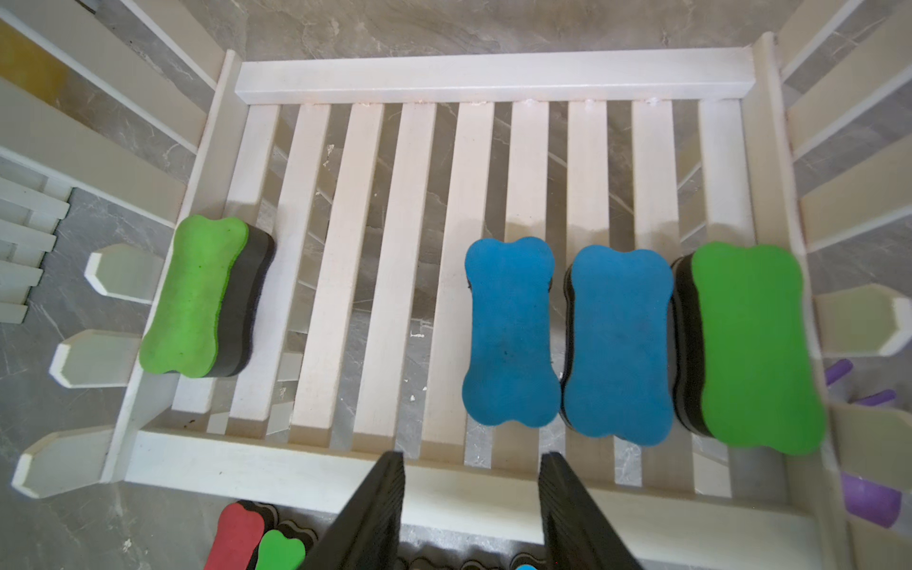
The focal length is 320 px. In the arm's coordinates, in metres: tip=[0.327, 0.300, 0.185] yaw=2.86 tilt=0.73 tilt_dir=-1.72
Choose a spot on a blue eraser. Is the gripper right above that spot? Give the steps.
Blue eraser: at (511, 386)
Spot straight below the gripper: (479, 440)
Offset right in the image ~ 0.014 m
Offset up in the image ~ 0.022 m
Image right, in the arm's axes = (cos(yaw), sin(yaw)) = (cos(2.86), sin(2.86)) = (-0.961, 0.278)
Image up, in the arm's axes = (-sin(yaw), cos(yaw)) = (-0.278, -0.961)
Move = offset right * image right + offset up * image up = 0.014 * (-0.961, 0.278) + 0.022 * (-0.278, -0.961) = (-0.020, -0.017) m
Goal = tip + move = (0.327, 0.300) + (-0.020, -0.017) = (0.307, 0.283) m
Length of the move = sqrt((-0.020)**2 + (-0.017)**2) = 0.026 m
Lined up (within 0.02 m)? 0.026 >= 0.02, so no
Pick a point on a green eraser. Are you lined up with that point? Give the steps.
Green eraser: at (197, 337)
Spot straight below the gripper: (479, 440)
Offset right in the image ~ -0.123 m
Offset up in the image ~ 0.039 m
Image right, in the arm's axes = (cos(yaw), sin(yaw)) = (cos(2.86), sin(2.86)) = (-0.961, 0.278)
Image up, in the arm's axes = (-sin(yaw), cos(yaw)) = (-0.278, -0.961)
Move = offset right * image right + offset up * image up = -0.123 * (-0.961, 0.278) + 0.039 * (-0.278, -0.961) = (0.107, -0.072) m
Goal = tip + move = (0.327, 0.300) + (0.107, -0.072) = (0.434, 0.228) m
Length of the move = sqrt(0.107**2 + (-0.072)**2) = 0.129 m
Lined up (within 0.02 m)? 0.129 >= 0.02, so no
